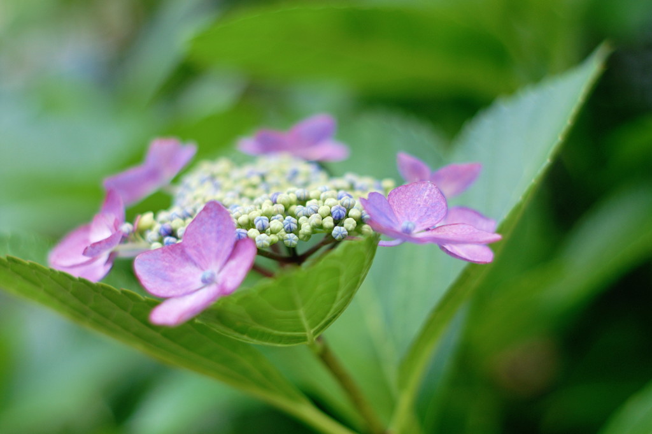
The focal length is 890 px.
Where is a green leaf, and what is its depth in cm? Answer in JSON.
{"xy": [499, 187], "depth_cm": 21.3}
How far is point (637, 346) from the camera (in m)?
0.27
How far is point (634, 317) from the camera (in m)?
0.28
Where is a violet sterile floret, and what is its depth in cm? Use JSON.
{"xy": [430, 221], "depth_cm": 16.8}
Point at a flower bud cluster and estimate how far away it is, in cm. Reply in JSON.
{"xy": [268, 201], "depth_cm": 17.6}
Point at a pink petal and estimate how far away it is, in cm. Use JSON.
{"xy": [151, 170], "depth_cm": 20.7}
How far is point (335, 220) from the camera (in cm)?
17.1
